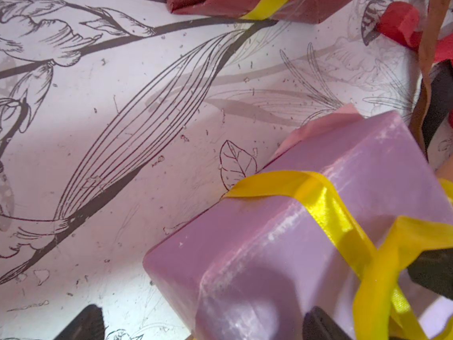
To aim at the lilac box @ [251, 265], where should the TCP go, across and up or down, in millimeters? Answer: 17mm right and 16mm up
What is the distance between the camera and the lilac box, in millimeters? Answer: 96mm
